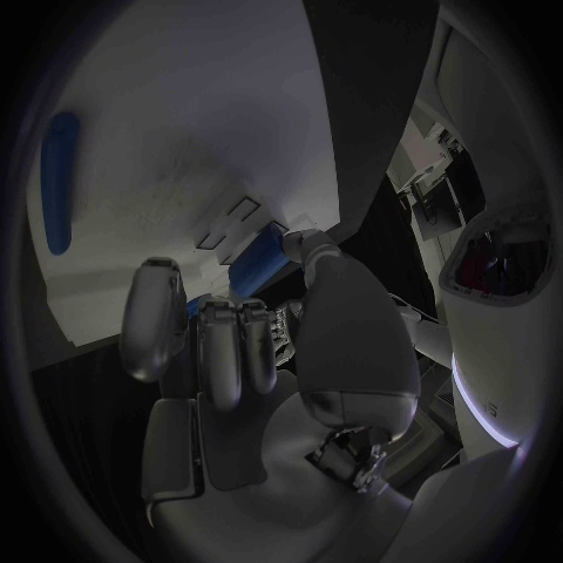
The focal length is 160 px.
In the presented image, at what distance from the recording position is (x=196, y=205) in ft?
0.307

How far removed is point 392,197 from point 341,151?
139.4 centimetres

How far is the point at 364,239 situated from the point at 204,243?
4.569 feet

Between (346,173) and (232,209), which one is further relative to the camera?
(346,173)

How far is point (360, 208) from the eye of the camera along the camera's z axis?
31.3cm

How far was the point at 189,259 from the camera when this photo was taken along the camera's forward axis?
0.149 metres

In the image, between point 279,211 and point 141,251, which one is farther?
point 279,211

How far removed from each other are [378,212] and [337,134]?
1.373 metres

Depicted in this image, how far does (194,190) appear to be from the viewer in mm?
82

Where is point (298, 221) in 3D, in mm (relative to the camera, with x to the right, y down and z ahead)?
(27, -63, 197)

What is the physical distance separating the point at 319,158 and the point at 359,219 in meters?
0.376

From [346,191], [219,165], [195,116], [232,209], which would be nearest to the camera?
[195,116]

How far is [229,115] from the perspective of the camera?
0.054m

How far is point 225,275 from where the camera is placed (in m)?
0.255

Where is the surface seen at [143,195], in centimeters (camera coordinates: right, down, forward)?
(-7.1, -3.7, 6.1)

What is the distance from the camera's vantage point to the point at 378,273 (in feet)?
3.877

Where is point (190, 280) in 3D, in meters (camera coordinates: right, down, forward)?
(-0.100, -0.001, 0.164)

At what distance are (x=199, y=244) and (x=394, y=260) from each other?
144.1 centimetres

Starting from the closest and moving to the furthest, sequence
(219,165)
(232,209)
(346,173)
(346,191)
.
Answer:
(219,165)
(232,209)
(346,173)
(346,191)

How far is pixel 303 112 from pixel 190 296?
26.5 centimetres

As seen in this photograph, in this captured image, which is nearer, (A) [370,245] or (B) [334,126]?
(B) [334,126]

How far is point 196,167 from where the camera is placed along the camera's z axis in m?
0.069

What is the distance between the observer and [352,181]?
175 millimetres
